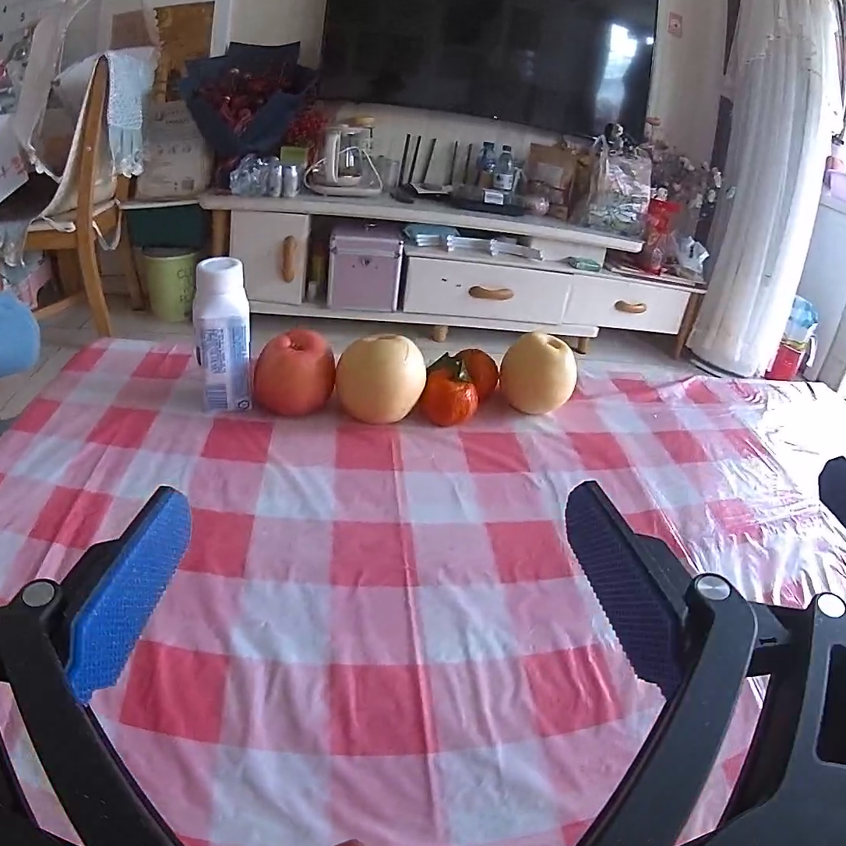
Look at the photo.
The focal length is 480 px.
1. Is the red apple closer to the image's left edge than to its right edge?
yes
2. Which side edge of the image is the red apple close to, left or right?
left
